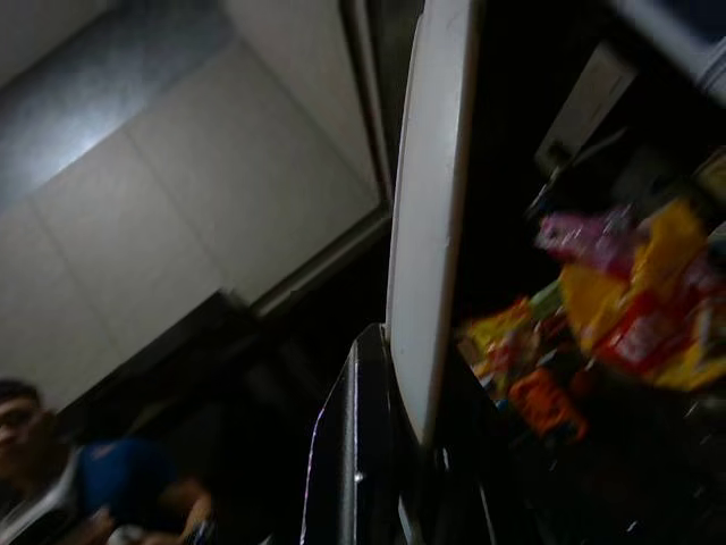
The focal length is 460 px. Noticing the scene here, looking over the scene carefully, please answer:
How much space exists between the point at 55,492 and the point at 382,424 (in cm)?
119.8

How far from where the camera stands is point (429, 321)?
0.227ft

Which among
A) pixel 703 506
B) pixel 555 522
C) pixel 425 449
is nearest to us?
pixel 425 449

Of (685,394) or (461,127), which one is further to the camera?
(685,394)

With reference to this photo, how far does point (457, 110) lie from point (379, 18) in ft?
2.381

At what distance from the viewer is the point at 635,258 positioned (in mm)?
451

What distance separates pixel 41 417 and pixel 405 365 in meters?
1.222

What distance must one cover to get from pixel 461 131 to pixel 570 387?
515 mm

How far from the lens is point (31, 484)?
97.4 centimetres

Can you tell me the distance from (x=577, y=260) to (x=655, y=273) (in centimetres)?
8.5

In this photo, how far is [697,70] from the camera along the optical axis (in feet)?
1.255

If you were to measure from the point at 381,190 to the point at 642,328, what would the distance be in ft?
2.967

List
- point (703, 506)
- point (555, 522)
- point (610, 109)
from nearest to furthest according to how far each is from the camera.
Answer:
point (703, 506) < point (555, 522) < point (610, 109)

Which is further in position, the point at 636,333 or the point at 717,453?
the point at 636,333

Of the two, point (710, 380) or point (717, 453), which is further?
point (710, 380)

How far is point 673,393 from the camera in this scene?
44.9cm

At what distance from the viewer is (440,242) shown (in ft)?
0.223

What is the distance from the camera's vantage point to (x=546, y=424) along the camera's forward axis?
0.513 m

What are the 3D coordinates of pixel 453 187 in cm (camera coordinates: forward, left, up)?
(6.7, -1.3, 1.2)

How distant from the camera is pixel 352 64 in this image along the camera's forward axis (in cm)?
79.3

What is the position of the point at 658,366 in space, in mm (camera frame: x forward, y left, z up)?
(444, -290, -98)

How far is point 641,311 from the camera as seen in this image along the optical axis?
17.32 inches

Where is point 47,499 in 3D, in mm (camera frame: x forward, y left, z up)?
(958, 661, -489)
